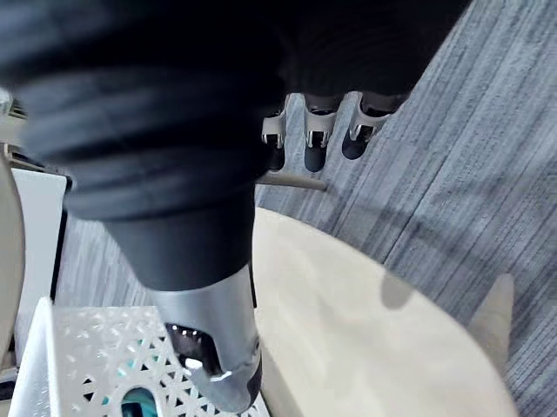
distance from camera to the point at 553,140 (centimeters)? 43.4 cm
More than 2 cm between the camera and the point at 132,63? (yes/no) yes
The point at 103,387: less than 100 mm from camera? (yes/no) no
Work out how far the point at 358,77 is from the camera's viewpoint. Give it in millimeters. 79 mm
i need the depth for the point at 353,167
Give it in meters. 0.683 m
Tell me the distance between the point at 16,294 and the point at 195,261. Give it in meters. 0.365 m
